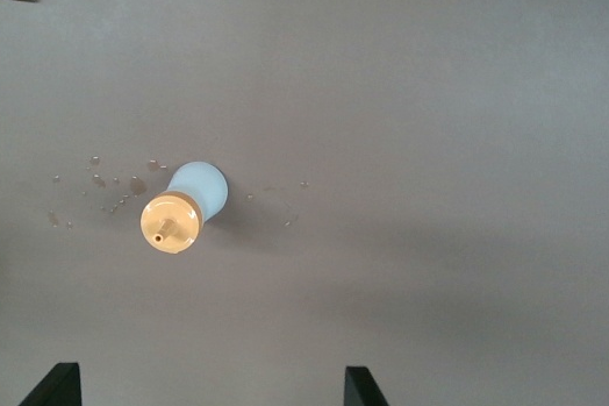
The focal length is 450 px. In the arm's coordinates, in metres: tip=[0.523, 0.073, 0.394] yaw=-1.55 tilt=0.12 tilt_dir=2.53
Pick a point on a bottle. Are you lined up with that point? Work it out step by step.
Bottle: at (179, 208)
Going straight down, the gripper lands at: (257, 190)
Error right in the image ≈ -0.063 m
Error up in the image ≈ 0.011 m, ignoring height (the point only appears below the landing spot because of the viewpoint)
Image right, in the arm's axes = (cos(yaw), sin(yaw)) = (cos(-1.55), sin(-1.55)) = (0.021, -1.000)
Image up, in the arm's axes = (-sin(yaw), cos(yaw)) = (1.000, 0.021)
Move = error right × image right + error up × image up = -0.063 × (0.021, -1.000) + 0.011 × (1.000, 0.021) = (0.010, 0.063) m
Goal = tip + move = (0.523, 0.073) + (0.010, 0.063) = (0.533, 0.136) m
Distance to move = √(0.010² + 0.063²) = 0.064 m
Lined up (within 0.02 m)? 0.064 ≥ 0.02, so no
